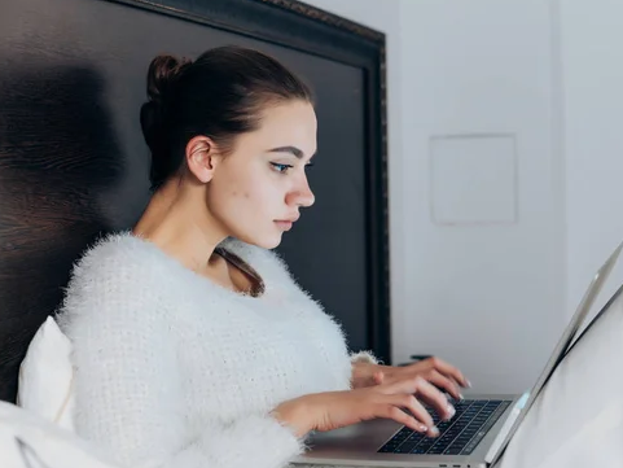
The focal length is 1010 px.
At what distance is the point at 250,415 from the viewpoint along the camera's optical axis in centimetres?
146

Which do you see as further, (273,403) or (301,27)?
(301,27)

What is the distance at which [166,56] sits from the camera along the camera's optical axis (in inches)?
65.6

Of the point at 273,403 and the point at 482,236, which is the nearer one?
the point at 273,403

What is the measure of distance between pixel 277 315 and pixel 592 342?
1.72 feet

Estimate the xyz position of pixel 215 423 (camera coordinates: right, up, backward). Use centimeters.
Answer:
(-14, -28, -148)

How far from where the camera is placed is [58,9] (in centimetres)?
157

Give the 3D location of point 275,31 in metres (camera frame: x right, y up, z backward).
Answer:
(-0.08, 0.45, -2.23)

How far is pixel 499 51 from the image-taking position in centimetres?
307

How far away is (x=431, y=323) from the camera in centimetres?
315

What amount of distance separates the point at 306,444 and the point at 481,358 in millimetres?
1660

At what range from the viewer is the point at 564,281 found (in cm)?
314

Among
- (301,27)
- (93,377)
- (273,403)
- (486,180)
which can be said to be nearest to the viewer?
(93,377)

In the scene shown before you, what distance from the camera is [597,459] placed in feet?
4.57

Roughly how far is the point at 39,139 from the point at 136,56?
0.30m

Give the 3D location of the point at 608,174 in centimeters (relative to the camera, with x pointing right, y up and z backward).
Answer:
(92, 18, -310)

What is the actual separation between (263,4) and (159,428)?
1150 millimetres

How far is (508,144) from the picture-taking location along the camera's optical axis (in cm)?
307

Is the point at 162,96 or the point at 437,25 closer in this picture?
the point at 162,96

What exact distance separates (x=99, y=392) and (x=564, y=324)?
81.5 inches

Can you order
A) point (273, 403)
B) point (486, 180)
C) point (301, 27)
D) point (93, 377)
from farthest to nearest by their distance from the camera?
point (486, 180)
point (301, 27)
point (273, 403)
point (93, 377)

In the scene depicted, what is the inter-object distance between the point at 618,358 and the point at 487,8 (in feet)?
6.04

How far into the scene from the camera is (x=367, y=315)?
274 centimetres
